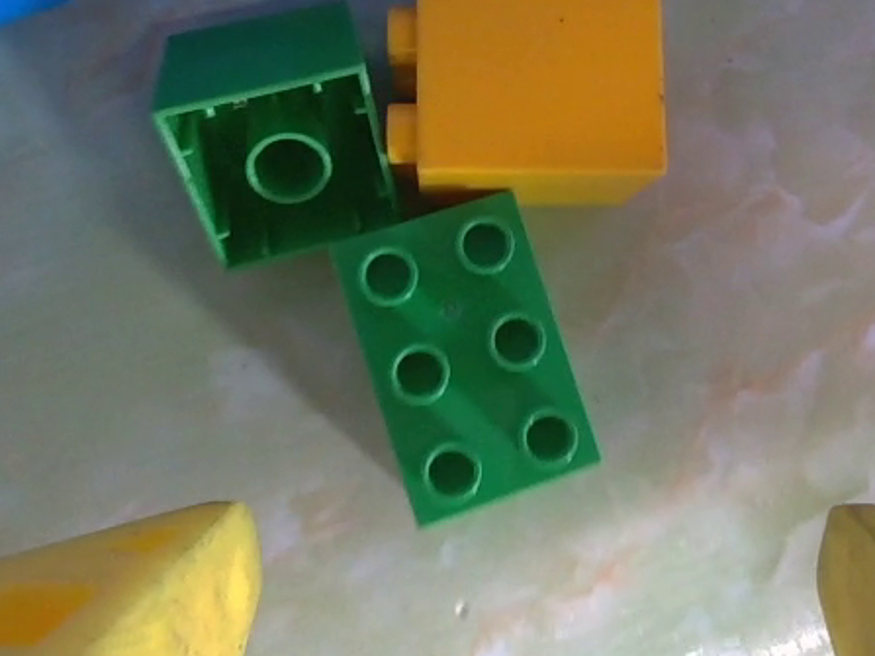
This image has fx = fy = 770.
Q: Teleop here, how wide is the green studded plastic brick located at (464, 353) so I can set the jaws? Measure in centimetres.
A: 3.0 cm
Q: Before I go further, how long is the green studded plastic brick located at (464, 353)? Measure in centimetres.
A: 4.6 cm
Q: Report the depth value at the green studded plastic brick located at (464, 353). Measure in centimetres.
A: 12.5 cm
